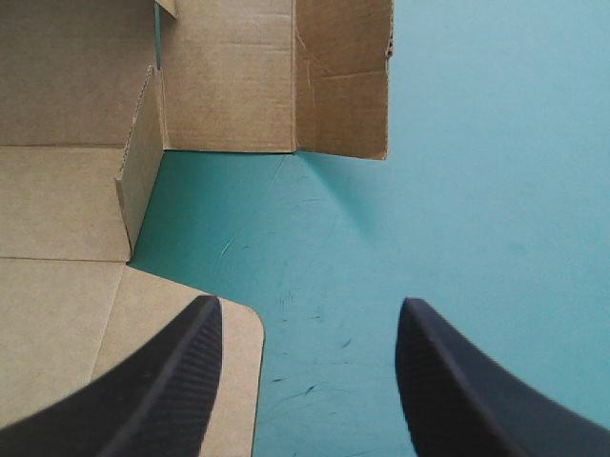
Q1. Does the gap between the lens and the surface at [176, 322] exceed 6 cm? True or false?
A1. true

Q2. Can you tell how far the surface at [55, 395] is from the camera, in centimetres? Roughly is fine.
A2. 26 cm

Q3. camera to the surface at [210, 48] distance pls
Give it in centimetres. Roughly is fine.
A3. 35 cm

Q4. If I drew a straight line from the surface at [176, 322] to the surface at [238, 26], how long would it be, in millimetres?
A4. 292 mm

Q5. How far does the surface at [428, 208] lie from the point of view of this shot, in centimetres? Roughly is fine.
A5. 32 cm

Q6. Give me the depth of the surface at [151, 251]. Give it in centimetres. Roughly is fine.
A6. 31 cm

